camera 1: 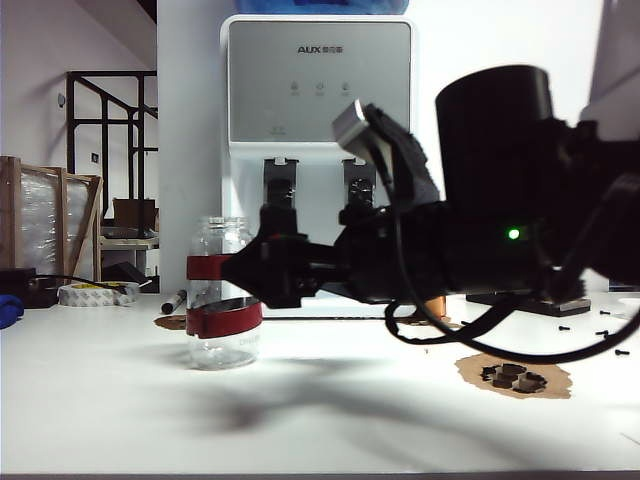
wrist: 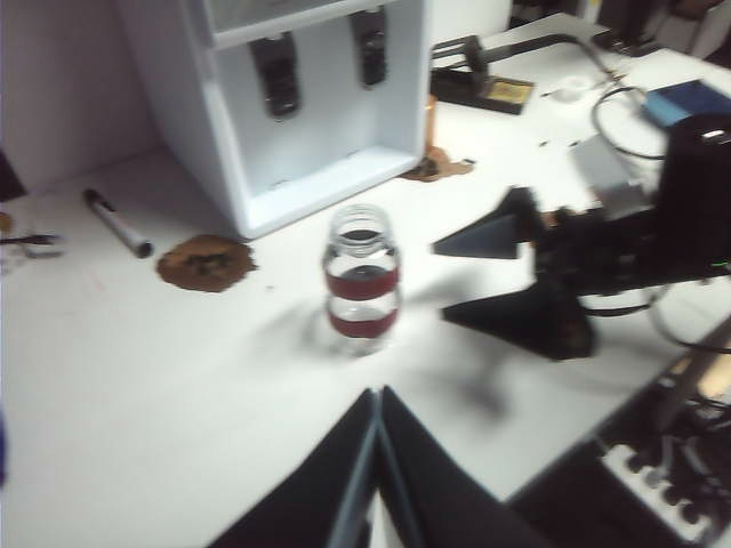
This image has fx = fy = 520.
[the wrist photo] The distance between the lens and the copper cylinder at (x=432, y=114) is 64.8cm.
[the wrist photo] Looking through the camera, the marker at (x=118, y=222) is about 58.8cm away.
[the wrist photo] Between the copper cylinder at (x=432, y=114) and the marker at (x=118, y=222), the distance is 39.3cm.
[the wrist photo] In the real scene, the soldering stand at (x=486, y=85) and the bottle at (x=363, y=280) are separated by 50.5cm, point to point.
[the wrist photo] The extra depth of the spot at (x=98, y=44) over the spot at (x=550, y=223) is 20.6cm.
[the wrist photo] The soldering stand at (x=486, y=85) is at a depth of 76.8cm.
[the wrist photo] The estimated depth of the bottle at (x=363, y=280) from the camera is 38.8cm.
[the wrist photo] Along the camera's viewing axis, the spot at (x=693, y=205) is 32.1cm out.
